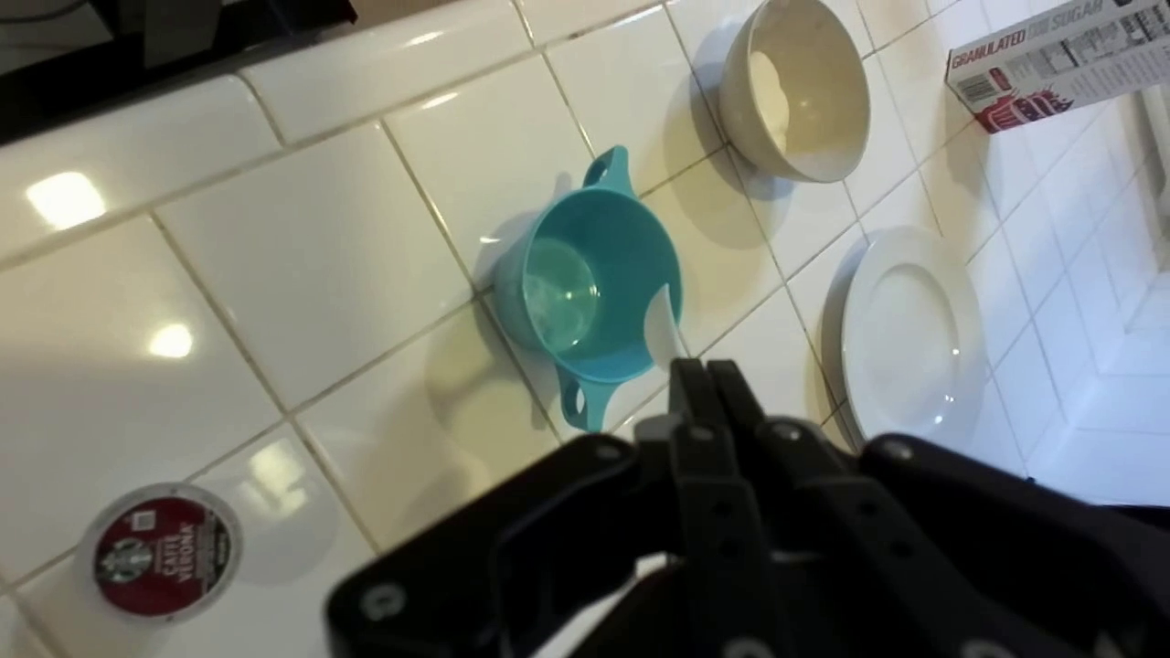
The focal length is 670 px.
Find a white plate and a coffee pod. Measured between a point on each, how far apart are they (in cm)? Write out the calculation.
White plate: pixel (914, 339), depth ≈ 57.5 cm
Coffee pod: pixel (163, 553), depth ≈ 23.4 cm
Gap across the image ≈ 43.3 cm
Depth gap = 57.5 − 23.4 = 34.1 cm
Total distance = √(gap across the image² + depth gap²) = √(43.3² + 34.1²) = 55.1 cm
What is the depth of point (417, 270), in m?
0.340
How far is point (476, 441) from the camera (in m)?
0.352
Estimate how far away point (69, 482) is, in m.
0.257
